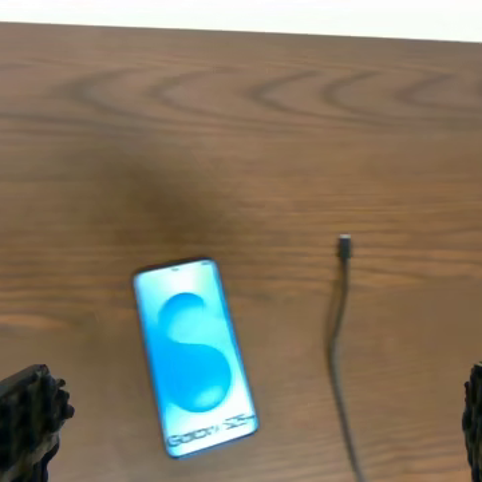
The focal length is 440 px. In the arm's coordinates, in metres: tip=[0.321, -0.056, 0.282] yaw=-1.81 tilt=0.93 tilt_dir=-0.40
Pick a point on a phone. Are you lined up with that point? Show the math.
Phone: pixel (206, 414)
Spot straight below the gripper: (190, 438)
Offset right in the picture ~ 0.011 m
Offset up in the picture ~ 0.017 m
Picture right, in the arm's axes = (cos(yaw), sin(yaw)) = (cos(-1.81), sin(-1.81)) = (-0.237, -0.972)
Picture up, in the arm's axes = (-sin(yaw), cos(yaw)) = (0.972, -0.237)
Move = offset right * picture right + offset up * picture up = 0.011 * (-0.237, -0.972) + 0.017 * (0.972, -0.237) = (0.014, -0.015) m
Goal = tip + move = (0.321, -0.056) + (0.014, -0.015) = (0.335, -0.071) m
Distance to move = sqrt(0.014**2 + (-0.015)**2) = 0.021 m
Lined up (within 0.02 m)? 0.021 >= 0.02, so no
